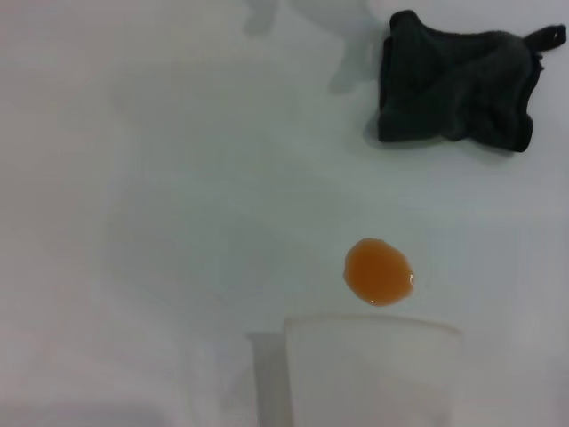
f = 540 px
**Ignore everything else; how wide is the stain @ [379, 272]? Write numbers in words.**
four centimetres

**How far is the rag @ [458, 87] from where the picture was taken? Write numbers in words.**
thirty-three centimetres

